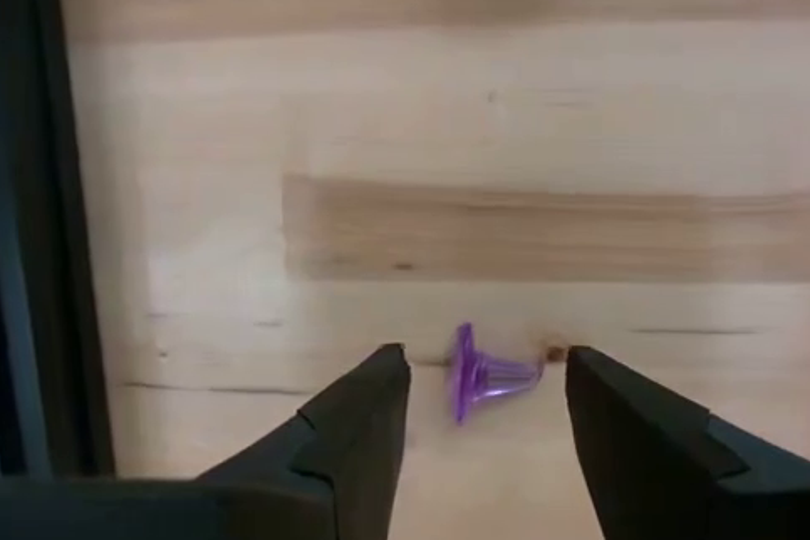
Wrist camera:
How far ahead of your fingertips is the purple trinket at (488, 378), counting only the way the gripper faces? 17 mm
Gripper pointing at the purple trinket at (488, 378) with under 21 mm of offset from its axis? Yes
